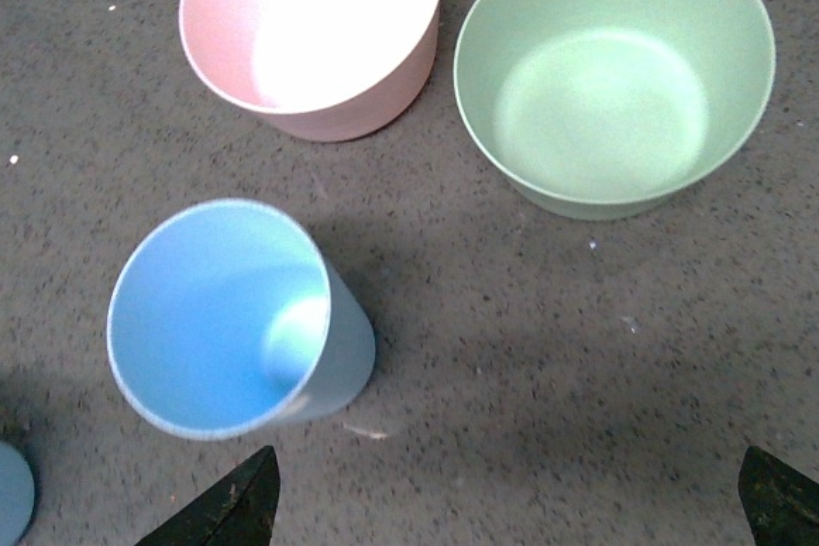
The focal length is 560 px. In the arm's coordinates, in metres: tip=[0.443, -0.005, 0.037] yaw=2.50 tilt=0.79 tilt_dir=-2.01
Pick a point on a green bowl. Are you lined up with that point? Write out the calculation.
Green bowl: pixel (606, 99)
Spot straight below the gripper: (532, 471)
Gap right in the picture ≈ 0.035 m
Gap up in the picture ≈ 0.159 m
Picture right, in the arm's axes = (cos(yaw), sin(yaw)) = (cos(2.50), sin(2.50)) = (-0.801, 0.598)
Picture up, in the arm's axes = (-sin(yaw), cos(yaw)) = (-0.598, -0.801)
Move = gap right × picture right + gap up × picture up = 0.035 × (-0.801, 0.598) + 0.159 × (-0.598, -0.801) = (-0.123, -0.106) m
Target = tip + move = (0.443, -0.005) + (-0.123, -0.106) = (0.320, -0.111) m
Length of the move = √((-0.123)² + (-0.106)²) = 0.162 m
Lined up (within 0.02 m)? 0.162 ≥ 0.02, so no
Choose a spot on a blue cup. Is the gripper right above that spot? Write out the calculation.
Blue cup: pixel (240, 335)
Spot straight below the gripper: (532, 471)
Gap right in the picture ≈ -0.116 m
Gap up in the picture ≈ 0.052 m
Picture right, in the arm's axes = (cos(yaw), sin(yaw)) = (cos(2.50), sin(2.50)) = (-0.801, 0.598)
Picture up, in the arm's axes = (-sin(yaw), cos(yaw)) = (-0.598, -0.801)
Move = gap right × picture right + gap up × picture up = -0.116 × (-0.801, 0.598) + 0.052 × (-0.598, -0.801) = (0.062, -0.111) m
Target = tip + move = (0.443, -0.005) + (0.062, -0.111) = (0.505, -0.116) m
Length of the move = √(0.062² + (-0.111)²) = 0.127 m
Lined up (within 0.02 m)? 0.127 ≥ 0.02, so no
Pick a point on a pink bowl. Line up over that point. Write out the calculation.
Pink bowl: pixel (327, 64)
Spot straight below the gripper: (532, 471)
Gap right in the picture ≈ -0.095 m
Gap up in the picture ≈ 0.190 m
Picture right, in the arm's axes = (cos(yaw), sin(yaw)) = (cos(2.50), sin(2.50)) = (-0.801, 0.598)
Picture up, in the arm's axes = (-sin(yaw), cos(yaw)) = (-0.598, -0.801)
Move = gap right × picture right + gap up × picture up = -0.095 × (-0.801, 0.598) + 0.190 × (-0.598, -0.801) = (-0.038, -0.209) m
Target = tip + move = (0.443, -0.005) + (-0.038, -0.209) = (0.405, -0.214) m
Length of the move = √((-0.038)² + (-0.209)²) = 0.212 m
Already lined up (within 0.02 m)? 0.212 ≥ 0.02, so no
